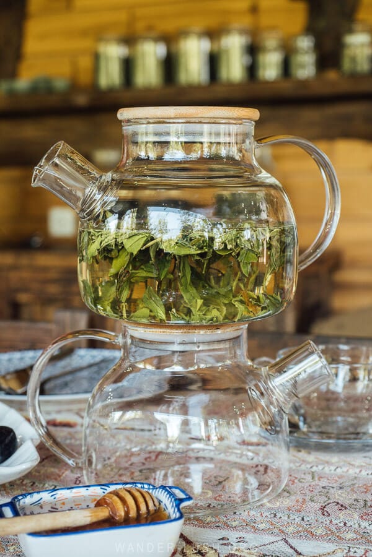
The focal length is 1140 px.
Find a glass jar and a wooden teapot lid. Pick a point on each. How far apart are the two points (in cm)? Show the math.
Glass jar: at (191, 57), depth ≈ 252.5 cm
Wooden teapot lid: at (188, 112), depth ≈ 75.9 cm
Difference across the image ≈ 37.8 cm
Depth difference = 252.5 - 75.9 = 176.6 cm
Distance = sqrt(difference across the image^2 + depth difference^2) = sqrt(37.8^2 + 176.6^2) = 180.6 cm
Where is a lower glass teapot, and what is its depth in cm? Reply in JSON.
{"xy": [188, 413], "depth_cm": 77.9}
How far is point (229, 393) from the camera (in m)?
0.786
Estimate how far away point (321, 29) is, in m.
2.581
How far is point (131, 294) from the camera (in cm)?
75.4
